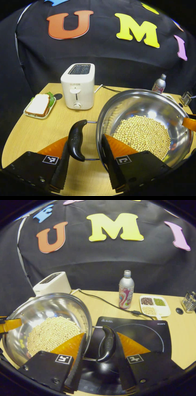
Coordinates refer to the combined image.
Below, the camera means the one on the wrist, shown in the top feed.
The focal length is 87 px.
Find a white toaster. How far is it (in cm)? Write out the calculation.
Location: (77, 85)
Opposite edges: (62, 86), (94, 86)
Size in pixels = 94 - 62 = 32 px
Actual size: about 11.1 cm
Depth = focal length * actual size / size in pixels = 87 * 11.1 / 32 = 30.2 cm
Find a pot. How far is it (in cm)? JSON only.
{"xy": [143, 128], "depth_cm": 20.9}
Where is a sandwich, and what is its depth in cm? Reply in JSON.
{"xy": [39, 105], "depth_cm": 32.1}
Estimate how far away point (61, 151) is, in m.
0.09
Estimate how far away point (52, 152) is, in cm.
8.4
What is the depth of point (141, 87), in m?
0.62
